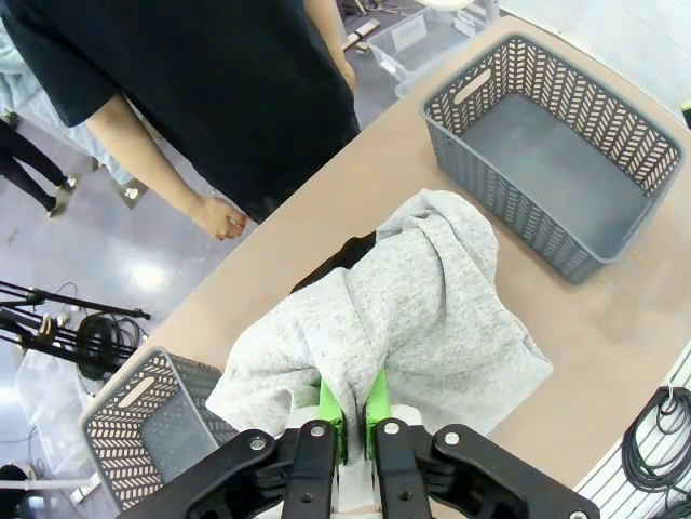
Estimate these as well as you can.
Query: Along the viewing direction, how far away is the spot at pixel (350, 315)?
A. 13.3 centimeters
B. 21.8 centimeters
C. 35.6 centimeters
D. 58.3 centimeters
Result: A
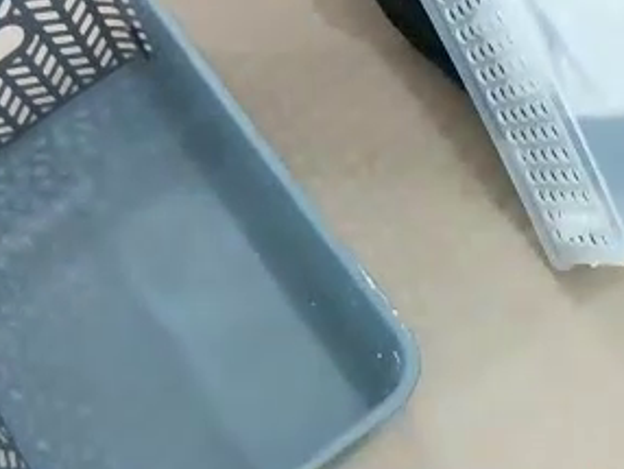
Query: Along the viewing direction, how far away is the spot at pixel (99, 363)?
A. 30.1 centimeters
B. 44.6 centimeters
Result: B
